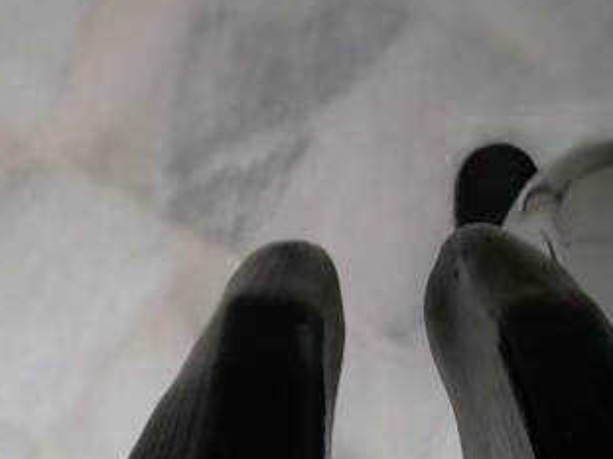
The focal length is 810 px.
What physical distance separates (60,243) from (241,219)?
16.8 centimetres

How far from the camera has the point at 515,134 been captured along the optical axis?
64.6 cm

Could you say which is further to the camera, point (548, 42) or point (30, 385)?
point (30, 385)

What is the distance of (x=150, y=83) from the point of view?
0.699 meters

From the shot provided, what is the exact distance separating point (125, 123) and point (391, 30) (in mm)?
245

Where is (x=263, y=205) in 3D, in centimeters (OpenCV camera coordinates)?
(-3.6, -2.0, 68.5)

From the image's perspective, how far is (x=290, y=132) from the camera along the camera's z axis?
0.678 metres

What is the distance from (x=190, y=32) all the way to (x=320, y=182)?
17.3 cm

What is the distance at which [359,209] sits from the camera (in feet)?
2.198

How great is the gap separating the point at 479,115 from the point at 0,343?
18.53 inches

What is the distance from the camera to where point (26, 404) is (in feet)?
2.399

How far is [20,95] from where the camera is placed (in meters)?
0.722

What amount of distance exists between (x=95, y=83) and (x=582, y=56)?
0.415 meters

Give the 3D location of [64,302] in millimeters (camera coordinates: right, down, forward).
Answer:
(-216, 65, 721)

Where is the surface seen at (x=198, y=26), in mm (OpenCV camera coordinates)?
(-93, -175, 689)

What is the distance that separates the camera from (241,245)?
68.9 cm

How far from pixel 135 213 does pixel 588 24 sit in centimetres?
41.3

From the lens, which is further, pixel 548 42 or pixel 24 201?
pixel 24 201

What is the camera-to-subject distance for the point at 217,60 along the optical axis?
2.253 ft

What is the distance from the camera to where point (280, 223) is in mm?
682
